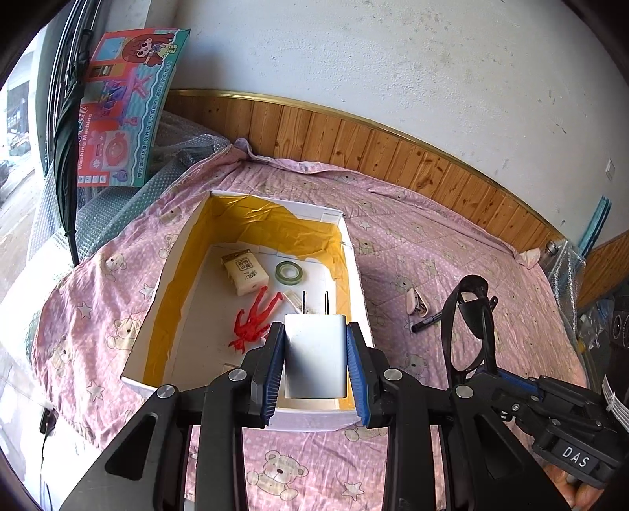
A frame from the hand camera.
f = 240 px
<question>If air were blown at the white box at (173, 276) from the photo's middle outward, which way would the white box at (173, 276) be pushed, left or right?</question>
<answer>left</answer>
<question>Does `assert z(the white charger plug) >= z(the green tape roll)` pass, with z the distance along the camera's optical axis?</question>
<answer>no</answer>
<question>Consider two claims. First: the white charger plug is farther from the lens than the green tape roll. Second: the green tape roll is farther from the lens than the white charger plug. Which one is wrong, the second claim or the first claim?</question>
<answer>the first claim</answer>
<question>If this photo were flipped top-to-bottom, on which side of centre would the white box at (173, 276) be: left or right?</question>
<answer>left</answer>
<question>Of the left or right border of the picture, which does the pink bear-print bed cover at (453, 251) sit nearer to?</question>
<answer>right</answer>
